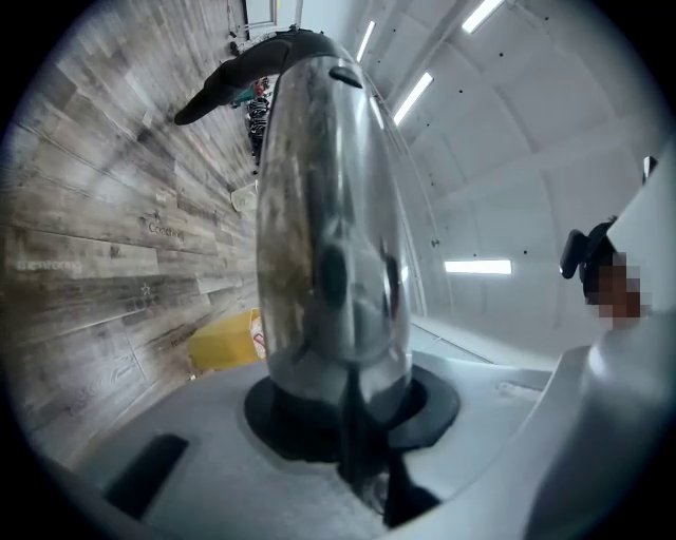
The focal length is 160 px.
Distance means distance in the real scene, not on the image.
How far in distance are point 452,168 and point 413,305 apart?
3360 millimetres

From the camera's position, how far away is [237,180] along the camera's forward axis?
1118 millimetres

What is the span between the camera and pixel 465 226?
9.577 ft

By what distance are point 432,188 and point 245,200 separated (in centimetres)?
396.1

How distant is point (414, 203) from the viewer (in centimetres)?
380.6

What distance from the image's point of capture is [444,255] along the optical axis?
11.228 ft

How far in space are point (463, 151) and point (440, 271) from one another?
2.713 m

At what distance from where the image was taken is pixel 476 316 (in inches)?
108.86

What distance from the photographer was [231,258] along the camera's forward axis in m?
0.885

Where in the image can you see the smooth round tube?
(327, 232)

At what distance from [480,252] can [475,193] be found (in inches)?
47.22

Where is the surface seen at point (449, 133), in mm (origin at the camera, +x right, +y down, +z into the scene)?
(2250, -2813, 2380)

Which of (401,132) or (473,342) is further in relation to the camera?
(401,132)

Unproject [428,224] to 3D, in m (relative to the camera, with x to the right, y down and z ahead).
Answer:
(2.107, -1.053, 3.577)

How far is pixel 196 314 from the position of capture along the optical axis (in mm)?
482

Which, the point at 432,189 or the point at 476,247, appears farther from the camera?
the point at 432,189

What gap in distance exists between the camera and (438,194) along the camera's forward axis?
11.007ft

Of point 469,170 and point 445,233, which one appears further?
point 445,233
